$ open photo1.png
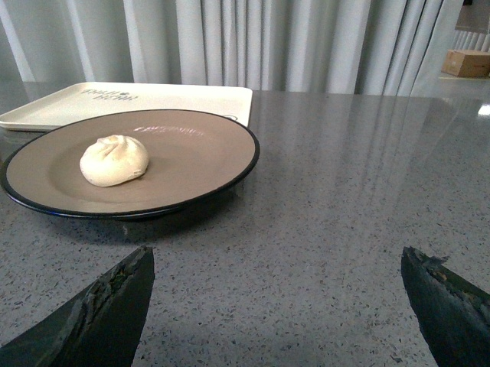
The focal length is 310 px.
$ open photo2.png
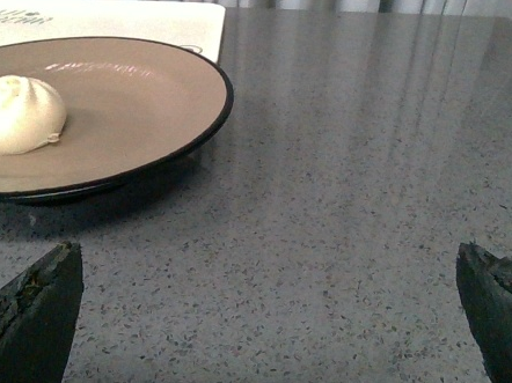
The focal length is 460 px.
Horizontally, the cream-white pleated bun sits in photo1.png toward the left.
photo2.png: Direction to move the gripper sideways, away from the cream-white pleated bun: right.
